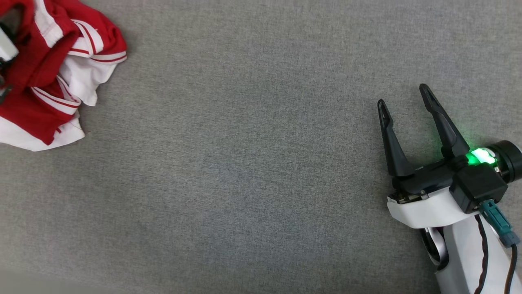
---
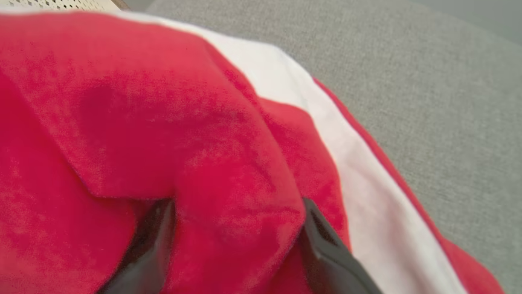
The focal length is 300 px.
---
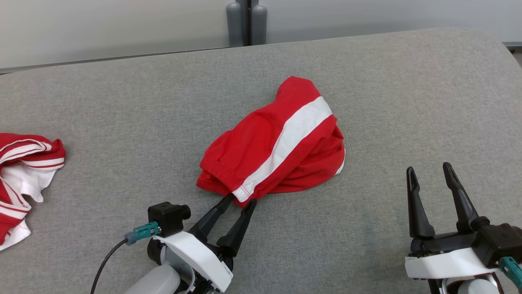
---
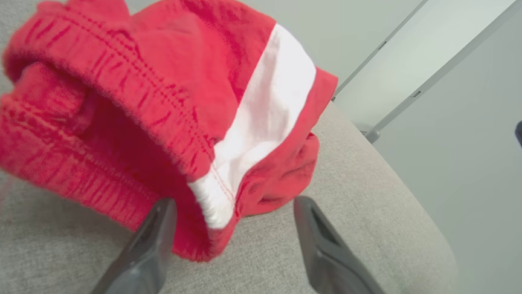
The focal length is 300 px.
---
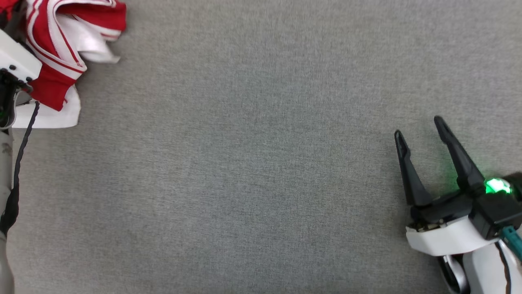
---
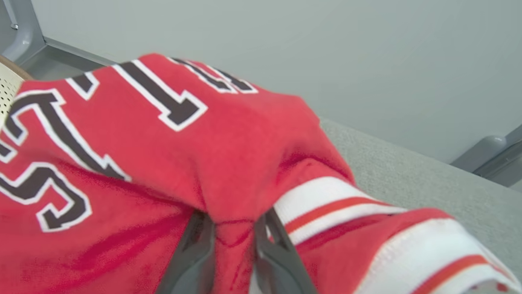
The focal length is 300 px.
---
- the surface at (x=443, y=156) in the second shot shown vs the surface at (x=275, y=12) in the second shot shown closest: surface at (x=443, y=156) in the second shot shown
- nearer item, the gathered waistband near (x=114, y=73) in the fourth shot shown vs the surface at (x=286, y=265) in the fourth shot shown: gathered waistband near (x=114, y=73) in the fourth shot shown
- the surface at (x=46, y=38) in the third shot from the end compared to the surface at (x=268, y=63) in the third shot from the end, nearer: surface at (x=46, y=38) in the third shot from the end
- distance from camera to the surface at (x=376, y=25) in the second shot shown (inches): 8
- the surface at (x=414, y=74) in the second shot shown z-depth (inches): 8
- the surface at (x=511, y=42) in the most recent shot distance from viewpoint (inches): 18
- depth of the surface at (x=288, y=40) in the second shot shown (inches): 7
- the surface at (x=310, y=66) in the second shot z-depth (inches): 7
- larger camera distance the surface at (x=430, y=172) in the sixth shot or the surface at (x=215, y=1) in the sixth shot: surface at (x=215, y=1) in the sixth shot
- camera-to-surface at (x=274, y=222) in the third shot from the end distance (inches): 8
